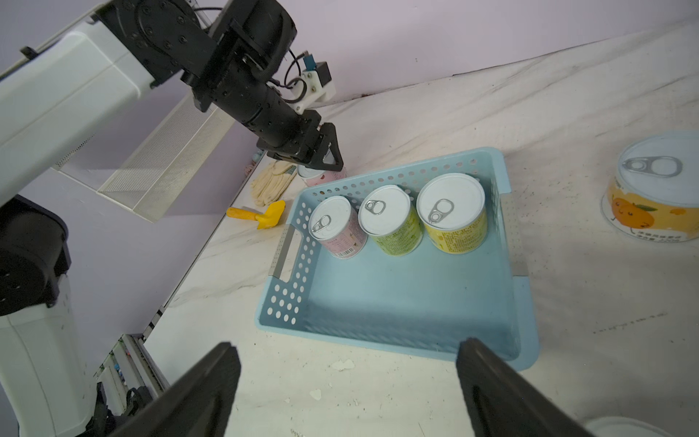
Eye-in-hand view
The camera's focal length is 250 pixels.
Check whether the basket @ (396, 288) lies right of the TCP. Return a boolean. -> true
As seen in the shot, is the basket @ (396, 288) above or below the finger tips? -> above
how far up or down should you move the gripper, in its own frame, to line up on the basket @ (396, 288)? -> 144 mm down
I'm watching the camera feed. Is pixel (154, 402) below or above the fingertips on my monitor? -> below
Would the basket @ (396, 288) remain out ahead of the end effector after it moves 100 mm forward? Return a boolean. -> true
